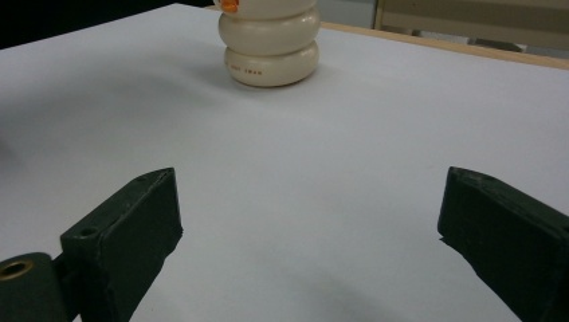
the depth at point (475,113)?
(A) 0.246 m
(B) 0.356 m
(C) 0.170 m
(A) 0.246 m

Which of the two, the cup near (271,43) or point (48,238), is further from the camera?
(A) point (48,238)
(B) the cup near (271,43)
(B) the cup near (271,43)

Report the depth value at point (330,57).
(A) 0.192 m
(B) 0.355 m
(B) 0.355 m

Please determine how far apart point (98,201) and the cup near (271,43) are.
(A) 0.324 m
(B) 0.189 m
(B) 0.189 m

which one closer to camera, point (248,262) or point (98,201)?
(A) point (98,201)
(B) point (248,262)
(B) point (248,262)

